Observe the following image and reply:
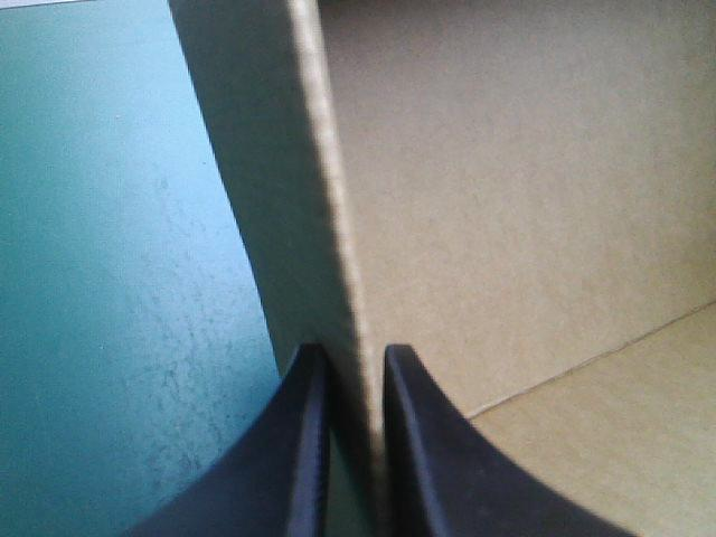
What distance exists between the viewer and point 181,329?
37.1 cm

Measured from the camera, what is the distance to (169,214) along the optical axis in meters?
0.40

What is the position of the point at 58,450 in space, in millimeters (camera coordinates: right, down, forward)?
(-172, 123, 327)

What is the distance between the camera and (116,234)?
0.39m

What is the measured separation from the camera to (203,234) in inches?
15.85

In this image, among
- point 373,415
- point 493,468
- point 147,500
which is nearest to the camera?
point 493,468

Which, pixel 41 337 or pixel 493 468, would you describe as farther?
pixel 41 337

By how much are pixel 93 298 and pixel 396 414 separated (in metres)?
0.33

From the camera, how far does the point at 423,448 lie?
3.05 inches

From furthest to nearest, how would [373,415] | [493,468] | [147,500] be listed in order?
1. [147,500]
2. [373,415]
3. [493,468]

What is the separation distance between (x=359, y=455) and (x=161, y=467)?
27.1 centimetres

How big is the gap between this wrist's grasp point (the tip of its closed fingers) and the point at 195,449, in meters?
0.26

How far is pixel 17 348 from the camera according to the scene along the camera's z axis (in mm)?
345

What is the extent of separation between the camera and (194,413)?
1.153ft

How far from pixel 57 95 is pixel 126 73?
54mm

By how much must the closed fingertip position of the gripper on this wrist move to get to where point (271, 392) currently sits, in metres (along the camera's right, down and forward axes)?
(-0.056, 0.068, 0.246)

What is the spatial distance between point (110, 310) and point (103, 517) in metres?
0.12

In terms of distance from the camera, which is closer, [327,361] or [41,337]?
[327,361]

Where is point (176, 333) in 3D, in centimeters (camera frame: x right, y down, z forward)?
(-11.8, 6.2, 36.9)

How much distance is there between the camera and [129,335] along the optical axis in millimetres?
363

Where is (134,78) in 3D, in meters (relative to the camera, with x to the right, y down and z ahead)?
(-0.174, -0.129, 0.444)

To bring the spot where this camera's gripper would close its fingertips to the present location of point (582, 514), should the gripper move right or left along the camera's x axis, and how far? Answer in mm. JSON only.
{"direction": "right", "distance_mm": 23}

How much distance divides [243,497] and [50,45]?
1.558 feet

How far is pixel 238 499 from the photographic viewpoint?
0.07 m

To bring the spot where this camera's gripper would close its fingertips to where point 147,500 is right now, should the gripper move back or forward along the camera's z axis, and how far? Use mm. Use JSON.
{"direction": "forward", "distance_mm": 206}

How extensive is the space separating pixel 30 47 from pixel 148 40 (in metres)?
0.09

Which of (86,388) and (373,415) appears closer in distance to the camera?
(373,415)
